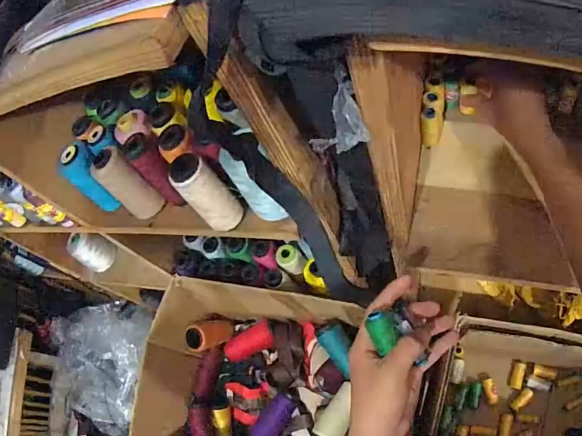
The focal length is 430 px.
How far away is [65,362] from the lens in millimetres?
1209

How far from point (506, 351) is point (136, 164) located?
0.764 metres

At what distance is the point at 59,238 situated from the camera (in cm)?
90.4

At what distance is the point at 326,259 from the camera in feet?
1.454

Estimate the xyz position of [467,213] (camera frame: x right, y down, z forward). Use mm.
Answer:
(198, -9, 463)

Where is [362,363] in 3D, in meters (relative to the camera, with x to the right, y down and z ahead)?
(0.060, 0.125, 0.354)

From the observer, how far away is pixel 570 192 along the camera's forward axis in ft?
1.133

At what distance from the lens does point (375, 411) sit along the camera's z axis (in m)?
0.325

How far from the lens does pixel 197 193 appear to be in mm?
447

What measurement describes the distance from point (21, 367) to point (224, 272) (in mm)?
651

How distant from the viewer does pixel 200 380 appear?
0.827 m

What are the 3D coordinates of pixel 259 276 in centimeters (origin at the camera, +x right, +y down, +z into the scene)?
(-5.4, 9.6, 72.2)

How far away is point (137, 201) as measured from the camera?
52.3 centimetres

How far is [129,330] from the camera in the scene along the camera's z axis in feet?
3.746
